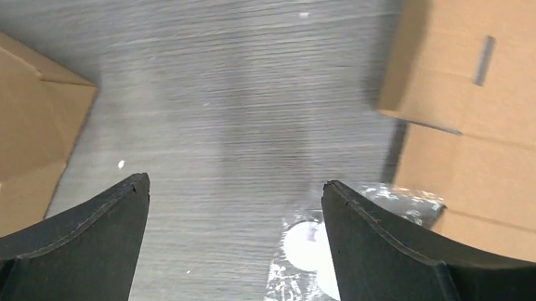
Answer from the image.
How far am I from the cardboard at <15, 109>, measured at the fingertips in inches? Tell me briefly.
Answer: The gap is 5.5 inches.
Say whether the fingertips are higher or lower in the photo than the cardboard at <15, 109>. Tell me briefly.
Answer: The fingertips are lower in the photo.
